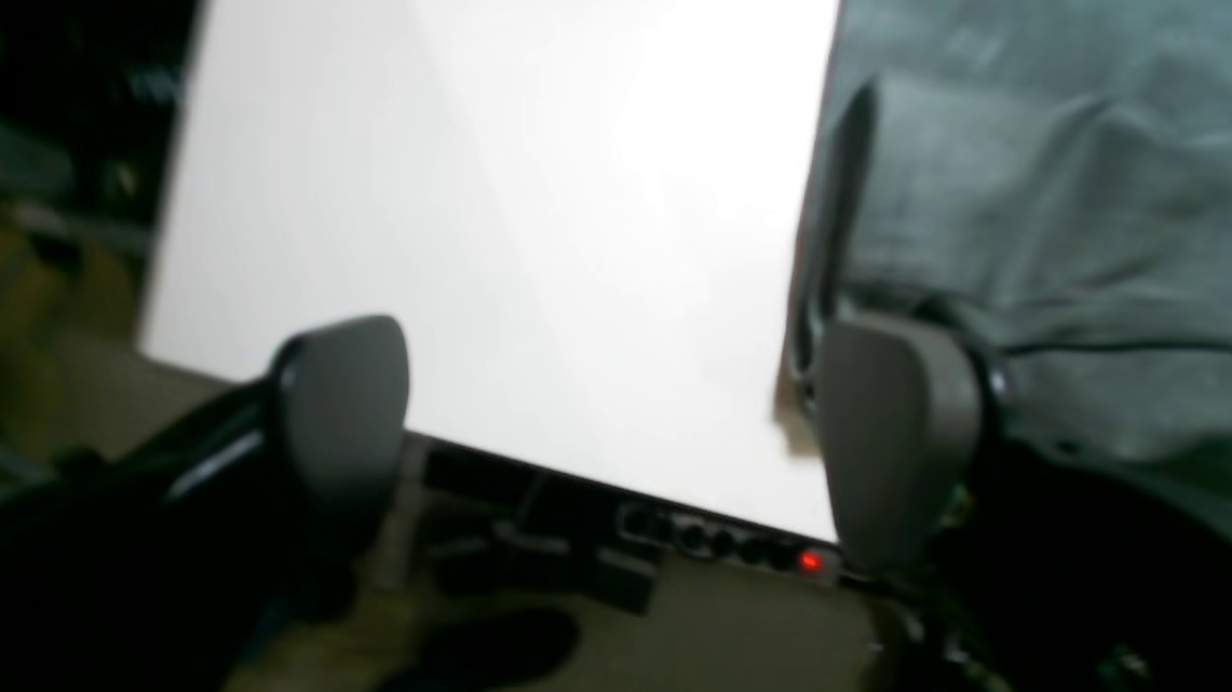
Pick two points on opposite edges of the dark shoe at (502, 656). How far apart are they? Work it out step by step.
Actual span ~ 11.0 cm
Endpoints: (492, 617), (509, 684)
Span in pixels = sqrt((509 - 492)**2 + (684 - 617)**2) = 69 px
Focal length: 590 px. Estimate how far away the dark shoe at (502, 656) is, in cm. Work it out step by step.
Depth = focal length * actual span / span in pixels = 590 * 11.0 / 69 = 94.1 cm
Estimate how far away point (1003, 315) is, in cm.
15.7
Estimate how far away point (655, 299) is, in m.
0.179
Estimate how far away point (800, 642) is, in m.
0.888
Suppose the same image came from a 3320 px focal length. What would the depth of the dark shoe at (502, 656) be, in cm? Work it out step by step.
Depth = focal length * actual span / span in pixels = 3320 * 11.0 / 69 = 529.3 cm
